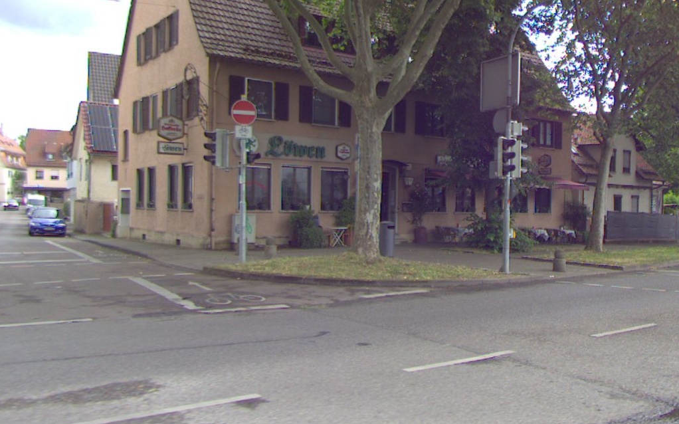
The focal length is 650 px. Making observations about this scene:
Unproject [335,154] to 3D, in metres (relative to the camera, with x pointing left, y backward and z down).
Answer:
(0.10, -25.92, -2.17)

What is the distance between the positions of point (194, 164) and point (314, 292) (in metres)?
13.1

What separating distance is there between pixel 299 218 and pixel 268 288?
38.0ft

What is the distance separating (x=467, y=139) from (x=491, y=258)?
20.1 ft

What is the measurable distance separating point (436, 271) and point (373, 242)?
2.65 m

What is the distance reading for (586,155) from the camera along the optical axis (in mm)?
35028

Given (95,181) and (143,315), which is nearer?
(143,315)

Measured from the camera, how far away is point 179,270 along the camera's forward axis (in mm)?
15650

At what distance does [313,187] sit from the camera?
1003 inches

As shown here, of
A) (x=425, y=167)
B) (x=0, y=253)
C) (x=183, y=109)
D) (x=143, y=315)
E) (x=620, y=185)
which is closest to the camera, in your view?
(x=143, y=315)

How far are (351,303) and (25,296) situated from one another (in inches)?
219

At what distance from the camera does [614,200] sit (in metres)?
37.0

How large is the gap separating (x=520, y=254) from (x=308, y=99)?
33.1 ft

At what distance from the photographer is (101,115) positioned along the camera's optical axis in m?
40.1

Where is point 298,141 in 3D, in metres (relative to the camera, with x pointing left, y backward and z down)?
(1.45, -24.89, -2.52)

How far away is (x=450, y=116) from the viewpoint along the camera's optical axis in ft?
79.7

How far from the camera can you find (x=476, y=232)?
955 inches

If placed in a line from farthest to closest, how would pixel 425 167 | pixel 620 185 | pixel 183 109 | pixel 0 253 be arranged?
1. pixel 620 185
2. pixel 425 167
3. pixel 183 109
4. pixel 0 253

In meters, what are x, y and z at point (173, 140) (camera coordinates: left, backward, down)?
(5.88, -24.84, -2.48)

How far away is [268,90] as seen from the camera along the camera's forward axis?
24.6 metres

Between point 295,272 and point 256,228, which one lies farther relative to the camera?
point 256,228

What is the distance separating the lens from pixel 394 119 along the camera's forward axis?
27405mm

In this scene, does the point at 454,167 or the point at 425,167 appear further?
the point at 425,167
